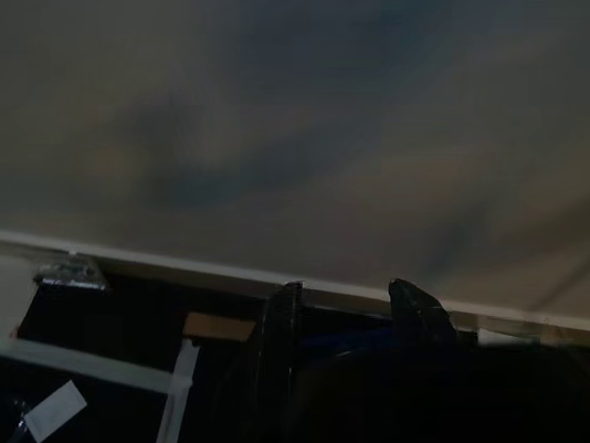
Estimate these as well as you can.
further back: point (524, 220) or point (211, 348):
Point (211, 348).
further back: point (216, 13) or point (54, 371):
Point (54, 371).
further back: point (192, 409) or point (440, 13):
Point (192, 409).
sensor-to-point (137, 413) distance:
61 centimeters.
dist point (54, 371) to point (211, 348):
21 centimeters.
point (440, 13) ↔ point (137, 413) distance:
60 centimeters.
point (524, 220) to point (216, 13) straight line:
33 centimeters.
